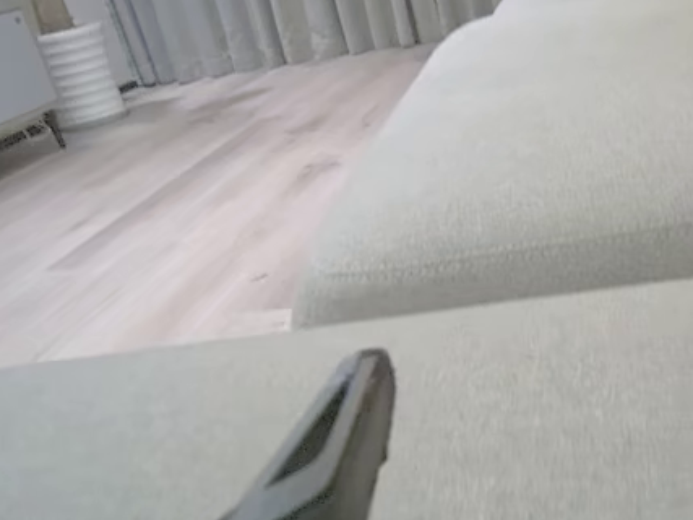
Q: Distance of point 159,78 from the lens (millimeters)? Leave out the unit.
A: 4201
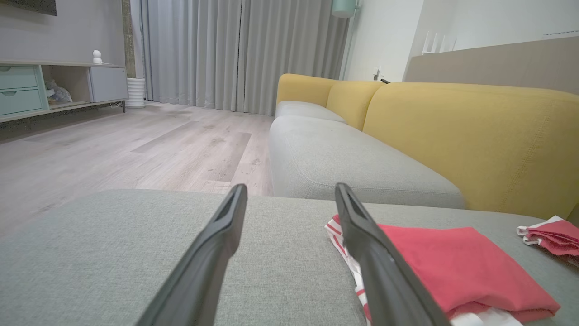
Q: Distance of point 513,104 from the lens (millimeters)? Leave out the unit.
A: 625
